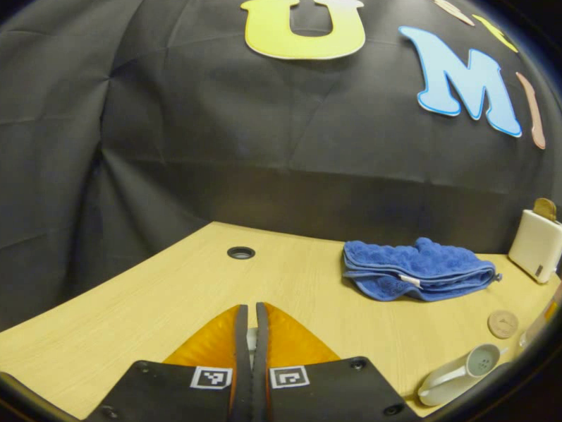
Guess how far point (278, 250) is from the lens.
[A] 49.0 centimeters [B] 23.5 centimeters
A
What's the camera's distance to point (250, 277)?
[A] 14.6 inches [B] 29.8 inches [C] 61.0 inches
A
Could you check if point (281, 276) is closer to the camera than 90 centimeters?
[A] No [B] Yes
B
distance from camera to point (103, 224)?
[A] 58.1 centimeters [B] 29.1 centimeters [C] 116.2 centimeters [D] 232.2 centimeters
A
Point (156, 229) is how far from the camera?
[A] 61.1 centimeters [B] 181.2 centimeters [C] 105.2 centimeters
A
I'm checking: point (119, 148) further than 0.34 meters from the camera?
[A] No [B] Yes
B
